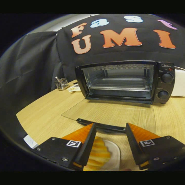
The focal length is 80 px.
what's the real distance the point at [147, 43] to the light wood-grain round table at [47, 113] 38.2 inches.
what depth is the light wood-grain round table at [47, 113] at 15.3 inches.
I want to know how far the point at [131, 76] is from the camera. 16.3 inches.
